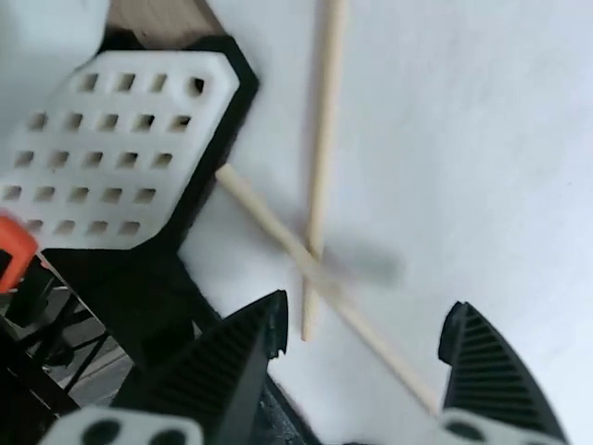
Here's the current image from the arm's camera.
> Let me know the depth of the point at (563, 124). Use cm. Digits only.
12.0
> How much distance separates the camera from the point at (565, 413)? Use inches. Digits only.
7.4
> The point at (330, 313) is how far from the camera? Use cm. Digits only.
16.1
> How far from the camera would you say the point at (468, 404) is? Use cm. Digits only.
7.9
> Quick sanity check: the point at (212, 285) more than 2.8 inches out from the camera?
yes
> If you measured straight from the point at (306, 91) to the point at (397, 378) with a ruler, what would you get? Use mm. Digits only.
126
